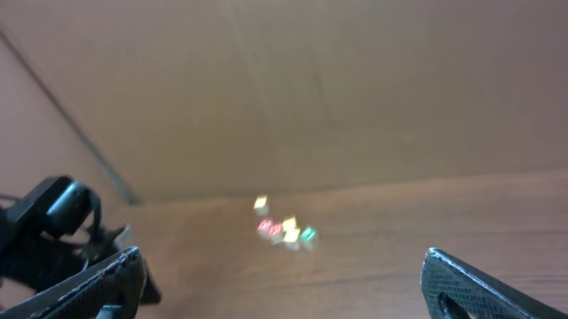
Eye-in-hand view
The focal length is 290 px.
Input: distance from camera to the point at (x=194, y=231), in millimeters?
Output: About 826 mm.
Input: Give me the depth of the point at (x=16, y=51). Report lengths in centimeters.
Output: About 81.4 cm.
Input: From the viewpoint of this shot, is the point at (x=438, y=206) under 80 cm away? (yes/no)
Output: Yes.
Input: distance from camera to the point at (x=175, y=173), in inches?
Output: About 36.8 in.
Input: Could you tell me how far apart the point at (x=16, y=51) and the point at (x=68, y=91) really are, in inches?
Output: About 6.5 in.
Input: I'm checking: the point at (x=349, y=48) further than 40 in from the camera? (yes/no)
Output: No.
